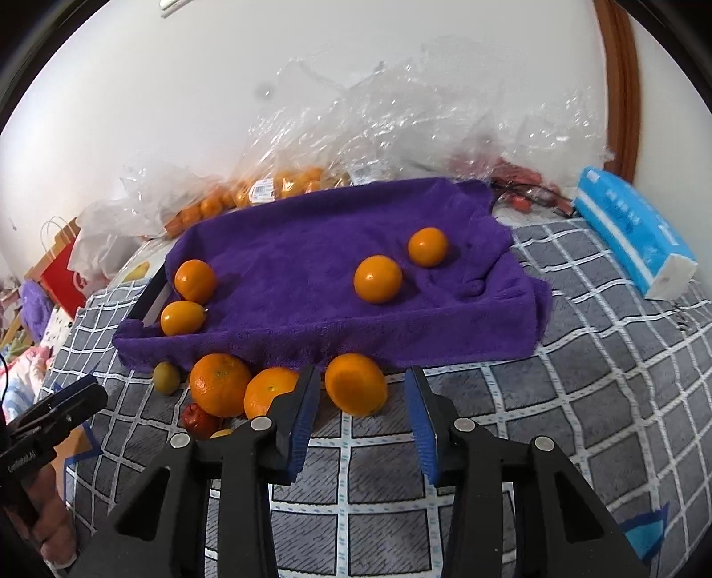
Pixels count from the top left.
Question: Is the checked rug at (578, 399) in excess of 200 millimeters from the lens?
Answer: No

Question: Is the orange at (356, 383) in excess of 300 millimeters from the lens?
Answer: No

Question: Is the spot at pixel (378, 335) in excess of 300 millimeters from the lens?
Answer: No

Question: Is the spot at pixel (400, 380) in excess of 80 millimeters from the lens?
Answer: Yes

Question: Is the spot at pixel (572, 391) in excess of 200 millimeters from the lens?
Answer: No

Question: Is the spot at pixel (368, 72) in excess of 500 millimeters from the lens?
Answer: No

